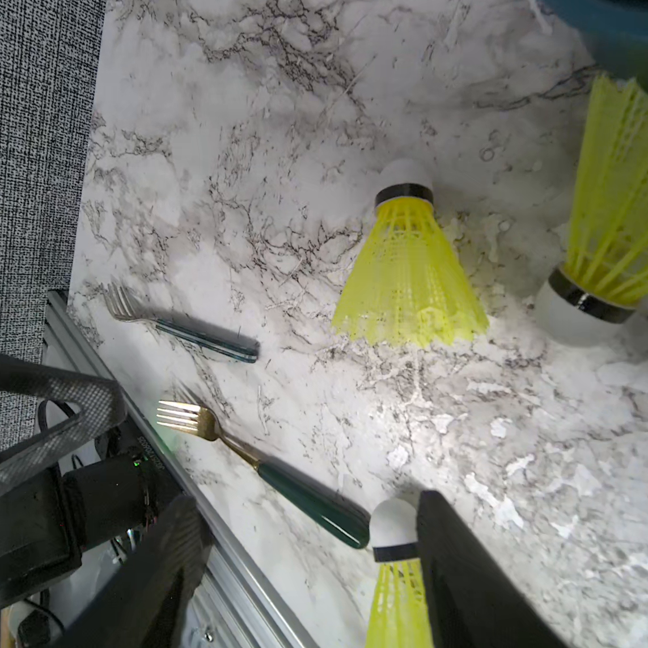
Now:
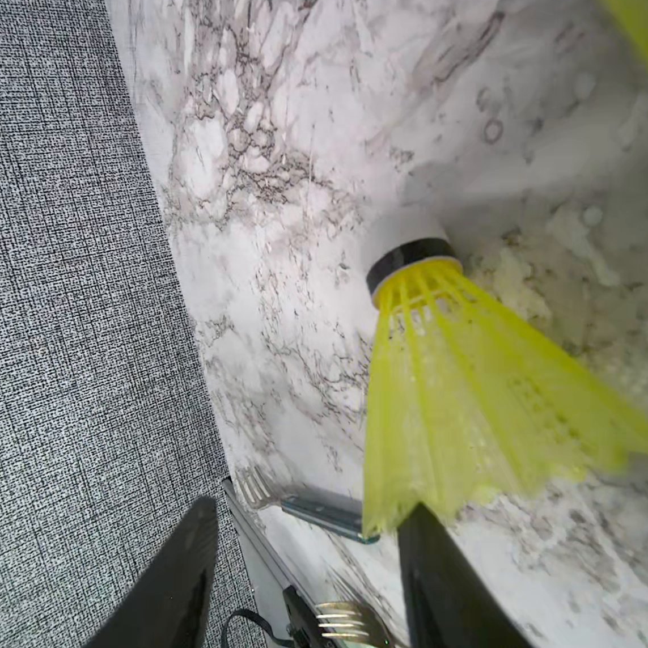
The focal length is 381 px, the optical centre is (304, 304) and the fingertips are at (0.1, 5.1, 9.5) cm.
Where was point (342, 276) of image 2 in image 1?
[331, 176]
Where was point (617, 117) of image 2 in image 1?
[539, 189]
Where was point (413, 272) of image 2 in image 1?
[412, 202]
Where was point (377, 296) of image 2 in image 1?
[382, 205]
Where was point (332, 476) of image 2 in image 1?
[227, 313]
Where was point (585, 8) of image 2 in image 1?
[562, 132]
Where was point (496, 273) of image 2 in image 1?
[443, 229]
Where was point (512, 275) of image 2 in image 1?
[450, 234]
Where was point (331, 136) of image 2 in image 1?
[385, 76]
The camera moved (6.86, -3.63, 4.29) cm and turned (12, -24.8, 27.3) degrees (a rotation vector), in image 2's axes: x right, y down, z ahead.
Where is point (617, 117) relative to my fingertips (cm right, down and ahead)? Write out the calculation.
Match in image 1: (539, 189)
Lens distortion: small, but non-square pixels can throw off triangulation
Depth by eye ~ 7.5 cm
Right of the camera ~ 6.2 cm
Down from the camera ~ -3.5 cm
From the fingertips = (right, down, depth) - fingertips = (6.2, -3.5, 7.5) - (0.1, 5.1, 9.5) = (6.1, -8.6, -2.0) cm
Between the fingers? no
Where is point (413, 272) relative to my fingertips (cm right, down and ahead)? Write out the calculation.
Match in image 1: (412, 202)
Lens distortion: small
Without the rotation = (412, 202) rotated by (-12, 24.8, -27.3) degrees = (554, 183)
Parallax in x = 554 - 413 = 141 px
Pixels from centre = 554 - 304 = 250 px
Depth = (focal length * move right - pixels from centre * move ahead) / parallax = (381 * 6.86 - 250 * 4.29) / 141 = (2613.66 - 1072.5) / 141 = 1541.16 / 141 = 10.9 cm
Right of the camera = (x - centre x) * depth / focal length = (413 - 304) * 10.9 / 381 = 3.1 cm
Down from the camera = (y - centre y) * depth / focal length = (272 - 304) * 10.9 / 381 = -0.9 cm
From the fingertips = (right, down, depth) - fingertips = (3.1, -0.9, 10.9) - (0.1, 5.1, 9.5) = (3.0, -6.0, 1.4) cm
Between the fingers? no
